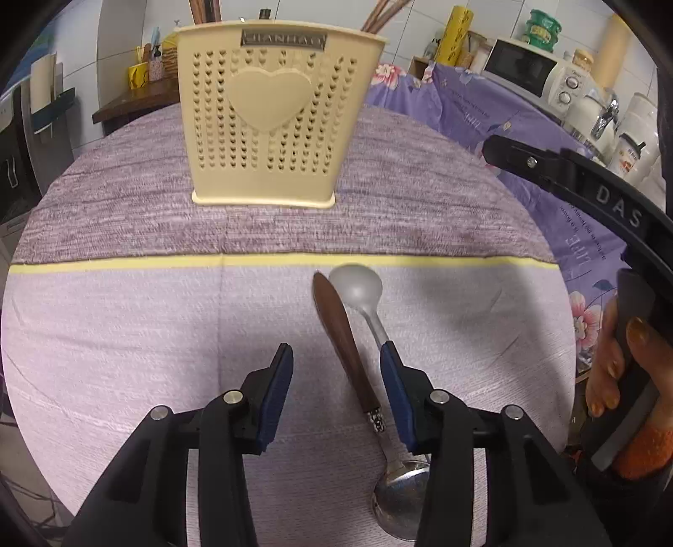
<question>Measure the wooden-handled metal spoon located at column 345, row 337 to the translucent plastic spoon located at column 358, row 290, straight line.</question>
<answer>1.6 inches</answer>
<question>Is it more than 10 inches from the camera to the cream perforated utensil holder located at column 269, row 118?</question>
<answer>no</answer>
<question>How far do you reckon the cream perforated utensil holder located at column 269, row 118 is from point column 349, row 208?</question>
<answer>4.4 inches</answer>
<question>Which is closer to where the photo was taken from, the wooden-handled metal spoon located at column 345, row 337 or the translucent plastic spoon located at column 358, row 290?</question>
<answer>the wooden-handled metal spoon</answer>
<question>Which sits closer to the camera, point column 349, row 208 or point column 466, row 409, in this frame?</question>
<answer>point column 466, row 409</answer>
<question>does the camera sit more than 50 inches from point column 521, row 196</question>
<answer>no</answer>
<question>farther from camera: point column 392, row 274 or point column 239, row 83?</question>
<answer>point column 392, row 274</answer>
<question>Point column 472, row 243 — depth?</question>
<answer>9.8 inches</answer>
